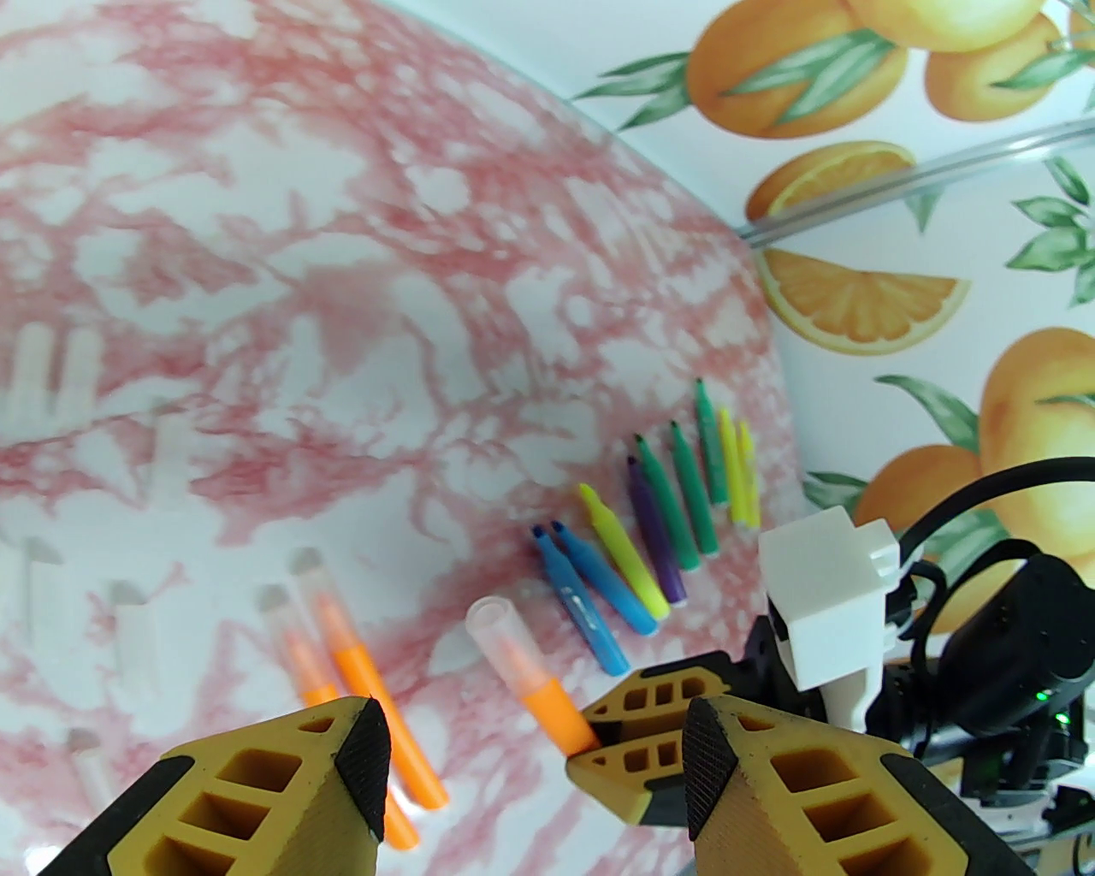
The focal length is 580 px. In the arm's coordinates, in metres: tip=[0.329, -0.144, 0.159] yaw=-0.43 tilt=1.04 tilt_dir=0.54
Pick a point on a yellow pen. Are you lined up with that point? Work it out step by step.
Yellow pen: pixel (621, 555)
Going straight down, the gripper lands at: (229, 647)
Offset right in the image: about 0.245 m
Offset up in the image: about 0.061 m
Image right, in the arm's axes = (cos(yaw), sin(yaw)) = (cos(-0.43), sin(-0.43)) = (0.909, -0.417)
Image up, in the arm's axes = (-sin(yaw), cos(yaw)) = (0.417, 0.909)
Move = offset right * image right + offset up * image up = 0.245 * (0.909, -0.417) + 0.061 * (0.417, 0.909) = (0.248, -0.047) m
Target = tip + move = (0.329, -0.144) + (0.248, -0.047) = (0.577, -0.191) m
Length of the move = sqrt(0.248^2 + (-0.047)^2) = 0.252 m
Lined up (within 0.02 m)? 0.252 >= 0.02, so no
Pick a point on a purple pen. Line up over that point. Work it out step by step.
Purple pen: pixel (654, 535)
Going straight down, the gripper lands at: (229, 647)
Offset right in the image: about 0.290 m
Offset up in the image: about 0.079 m
Image right, in the arm's axes = (cos(yaw), sin(yaw)) = (cos(-0.43), sin(-0.43)) = (0.909, -0.417)
Image up, in the arm's axes = (-sin(yaw), cos(yaw)) = (0.417, 0.909)
Move = offset right * image right + offset up * image up = 0.290 * (0.909, -0.417) + 0.079 * (0.417, 0.909) = (0.297, -0.049) m
Target = tip + move = (0.329, -0.144) + (0.297, -0.049) = (0.626, -0.193) m
Length of the move = sqrt(0.297^2 + (-0.049)^2) = 0.301 m
Lined up already (within 0.02 m)? 0.301 >= 0.02, so no
